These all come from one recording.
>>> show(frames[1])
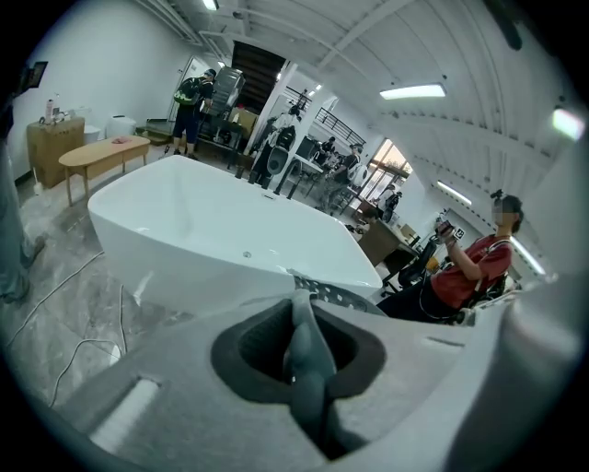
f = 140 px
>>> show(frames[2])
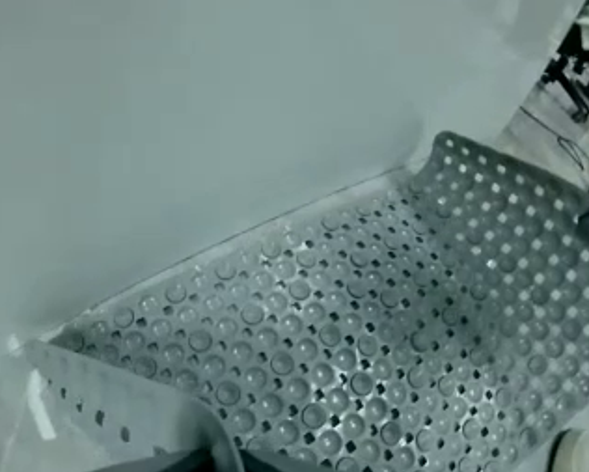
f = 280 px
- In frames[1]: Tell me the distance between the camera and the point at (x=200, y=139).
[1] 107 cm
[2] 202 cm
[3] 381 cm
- 2
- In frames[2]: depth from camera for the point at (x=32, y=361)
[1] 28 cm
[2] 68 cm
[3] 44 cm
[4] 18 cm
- 4
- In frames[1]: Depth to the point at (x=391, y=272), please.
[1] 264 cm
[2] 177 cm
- 2
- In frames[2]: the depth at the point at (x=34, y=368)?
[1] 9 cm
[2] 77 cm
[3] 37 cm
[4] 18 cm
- 4
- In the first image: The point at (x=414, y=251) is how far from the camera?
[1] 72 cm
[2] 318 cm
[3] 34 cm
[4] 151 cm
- 4
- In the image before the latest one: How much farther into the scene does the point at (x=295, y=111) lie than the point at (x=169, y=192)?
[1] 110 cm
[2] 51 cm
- 1
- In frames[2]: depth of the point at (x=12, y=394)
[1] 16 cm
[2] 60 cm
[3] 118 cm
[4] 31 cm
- 1
